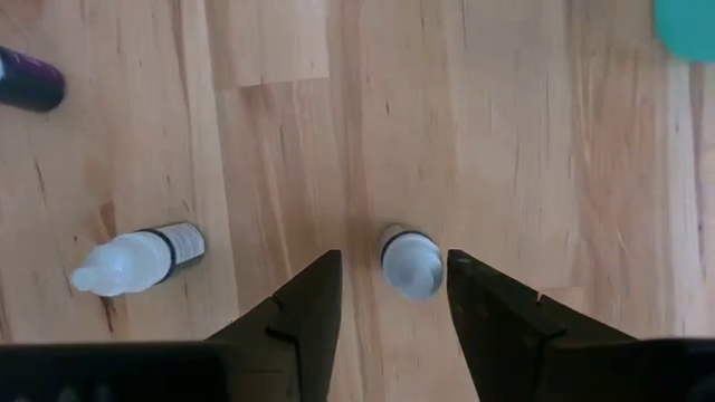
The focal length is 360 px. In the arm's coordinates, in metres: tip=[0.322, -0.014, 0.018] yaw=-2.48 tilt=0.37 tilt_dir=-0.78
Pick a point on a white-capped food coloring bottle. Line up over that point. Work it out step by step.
White-capped food coloring bottle: at (410, 260)
Spot straight below the gripper: (397, 263)
Gap right in the picture ≈ 0.003 m
Gap up in the picture ≈ 0.003 m
Picture right, in the arm's axes = (cos(yaw), sin(yaw)) = (cos(-2.48), sin(-2.48)) = (-0.789, -0.614)
Picture up, in the arm's axes = (-sin(yaw), cos(yaw)) = (0.614, -0.789)
Move = gap right × picture right + gap up × picture up = 0.003 × (-0.789, -0.614) + 0.003 × (0.614, -0.789) = (-0.001, -0.004) m
New position = tip + move = (0.322, -0.014) + (-0.001, -0.004) = (0.321, -0.018) m
Length of the move = √((-0.001)² + (-0.004)²) = 0.004 m
Lined up before moving (within 0.02 m)? 0.004 < 0.02, so yes
